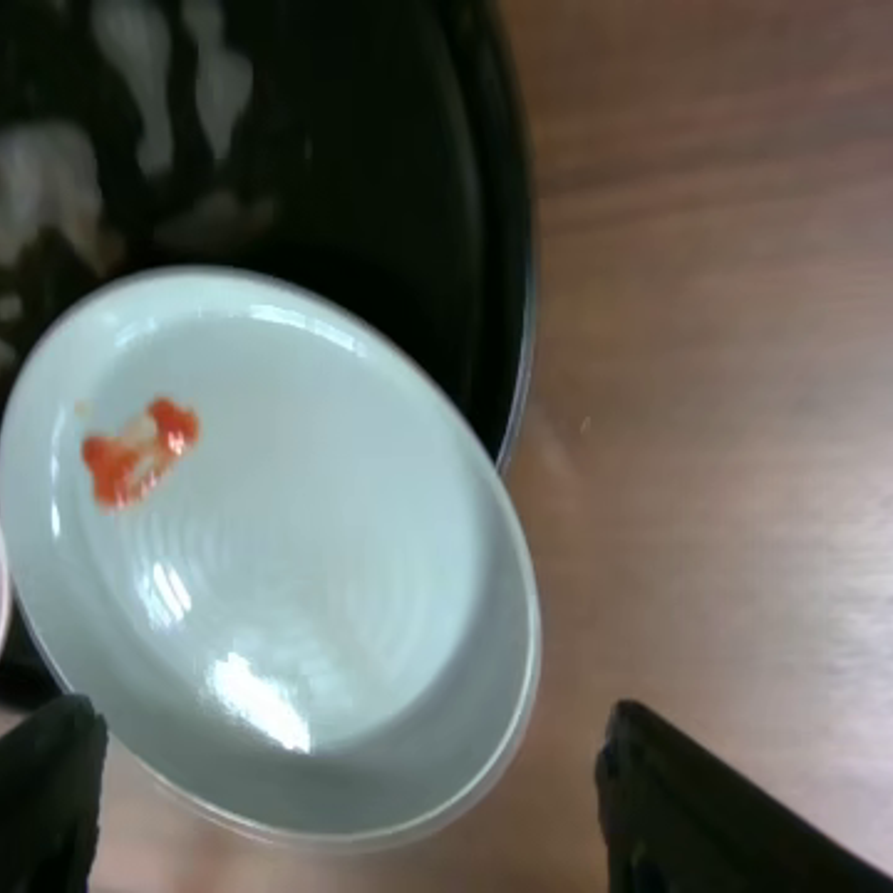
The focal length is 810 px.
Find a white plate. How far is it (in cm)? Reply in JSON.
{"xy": [284, 611], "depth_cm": 27.5}
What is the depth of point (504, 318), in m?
0.214
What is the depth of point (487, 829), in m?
0.310
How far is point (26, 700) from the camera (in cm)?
33.6
